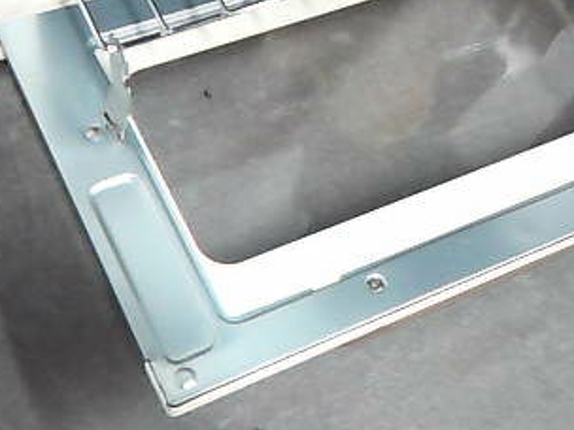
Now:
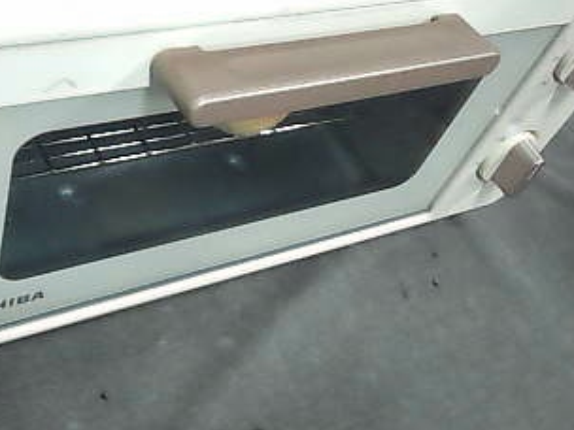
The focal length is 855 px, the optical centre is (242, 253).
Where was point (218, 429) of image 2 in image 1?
[333, 126]
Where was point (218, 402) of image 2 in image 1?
[332, 100]
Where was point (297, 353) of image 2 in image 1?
[423, 48]
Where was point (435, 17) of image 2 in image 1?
out of view
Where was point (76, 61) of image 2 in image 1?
out of view
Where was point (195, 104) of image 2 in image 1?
out of view
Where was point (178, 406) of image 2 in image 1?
[288, 104]
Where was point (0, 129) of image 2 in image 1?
out of view
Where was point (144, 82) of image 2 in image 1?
out of view
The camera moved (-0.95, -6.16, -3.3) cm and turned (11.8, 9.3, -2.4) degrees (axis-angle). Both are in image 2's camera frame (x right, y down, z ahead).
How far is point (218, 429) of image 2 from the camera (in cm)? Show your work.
Match in image 1: (333, 126)
Lens distortion: small
With the camera's turn undone = (333, 126) rotated by (-11.8, -9.3, 2.4) degrees = (195, 305)
Disparity in y = 305 − 429 = -124 px
Pixels from centre = 305 − 253 = 52 px
Depth = (focal length × move down − pixels from centre × move ahead) ÷ disparity = (855 × (-6.16) − 52 × (-3.3)) ÷ (-124) = (-5266.8 − (-171.6)) ÷ (-124) = -5095.2 ÷ (-124) = 41.1 cm
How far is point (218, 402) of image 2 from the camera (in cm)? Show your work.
Match in image 1: (332, 100)
Lens distortion: small
With the camera's turn undone = (332, 100) rotated by (-11.8, -9.3, 2.4) degrees = (195, 279)
Disparity in y = 279 − 402 = -123 px
Pixels from centre = 279 − 253 = 26 px
Depth = (focal length × move down − pixels from centre × move ahead) ÷ disparity = (855 × (-6.16) − 26 × (-3.3)) ÷ (-123) = (-5266.8 − (-85.8)) ÷ (-123) = -5181 ÷ (-123) = 42.1 cm
